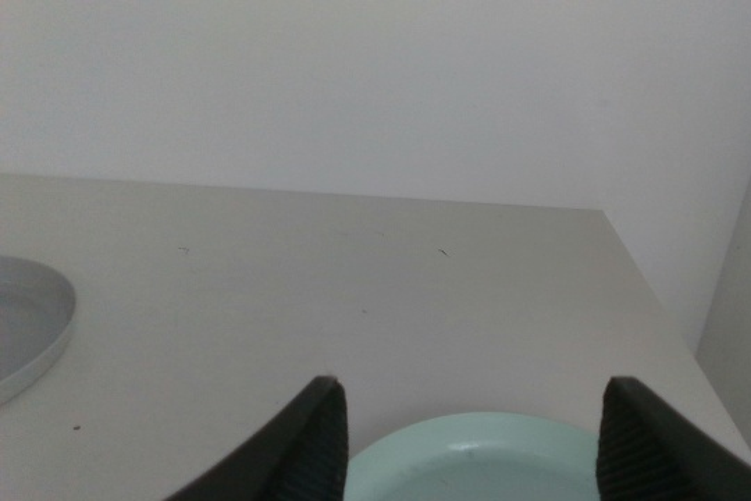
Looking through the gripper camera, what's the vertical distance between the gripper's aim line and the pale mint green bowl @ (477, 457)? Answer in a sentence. It's 14.2 centimeters down.
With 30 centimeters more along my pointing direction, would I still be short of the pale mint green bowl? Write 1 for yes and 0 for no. 0
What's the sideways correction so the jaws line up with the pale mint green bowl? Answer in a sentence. My estimate is 1.2 centimeters to the right.
